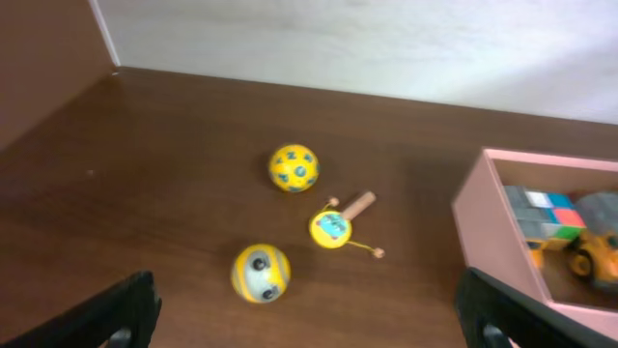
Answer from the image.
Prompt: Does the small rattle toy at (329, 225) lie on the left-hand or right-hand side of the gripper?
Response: Right.

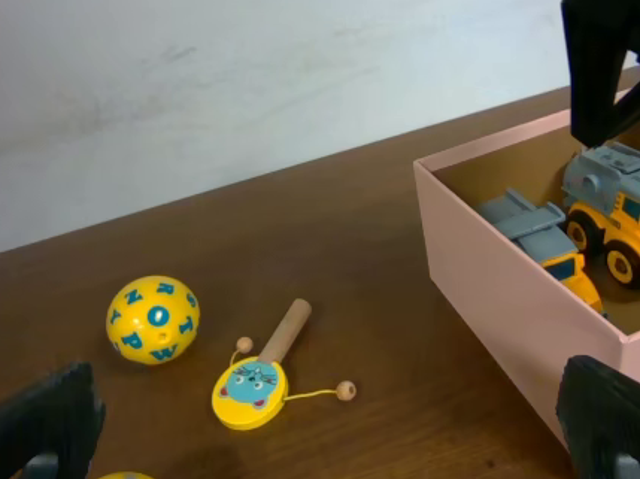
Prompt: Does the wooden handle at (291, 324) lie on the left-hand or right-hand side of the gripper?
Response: Left.

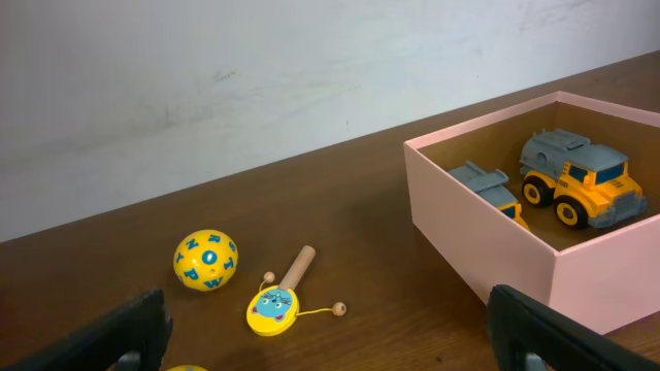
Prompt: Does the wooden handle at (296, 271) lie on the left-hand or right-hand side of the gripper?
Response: Left.

